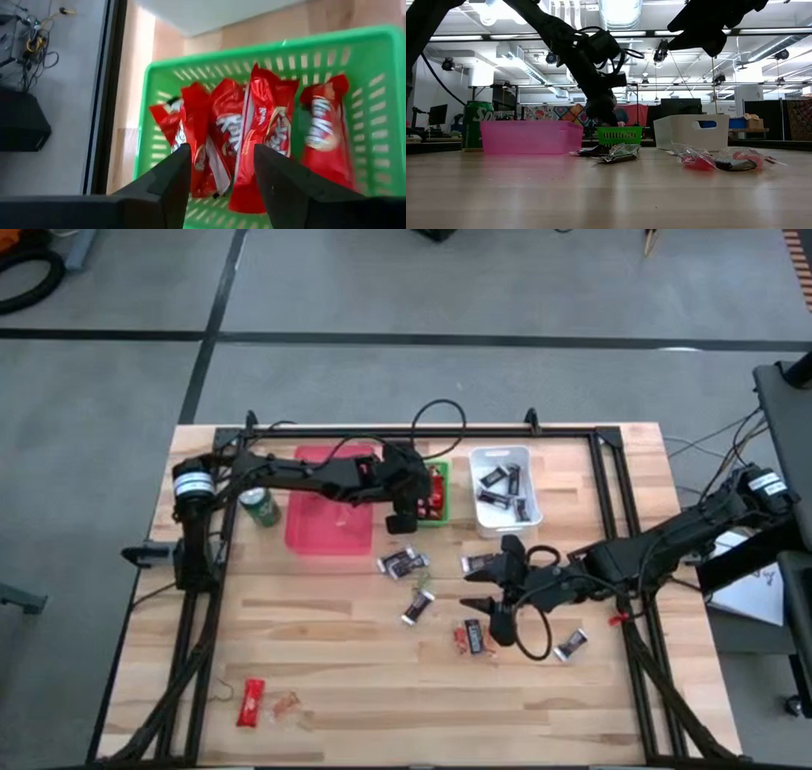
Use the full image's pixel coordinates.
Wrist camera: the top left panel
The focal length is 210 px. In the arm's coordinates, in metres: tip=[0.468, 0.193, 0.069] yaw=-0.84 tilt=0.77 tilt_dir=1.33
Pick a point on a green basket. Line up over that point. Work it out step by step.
Green basket: pixel (354, 43)
Going straight down, the gripper lands at: (237, 155)
Offset right in the image ≈ 0.068 m
Offset up in the image ≈ 0.050 m
Image right, in the arm's axes = (cos(yaw), sin(yaw)) = (cos(-0.84), sin(-0.84)) = (0.667, -0.745)
Image up, in the arm's axes = (-sin(yaw), cos(yaw)) = (0.745, 0.667)
Move = offset right × image right + offset up × image up = 0.068 × (0.667, -0.745) + 0.050 × (0.745, 0.667) = (0.083, -0.017) m
New position = tip + move = (0.468, 0.193) + (0.083, -0.017) = (0.551, 0.176) m
Distance to move = √(0.083² + (-0.017)²) = 0.085 m
Lined up before moving (within 0.02 m)? 0.085 ≥ 0.02, so no
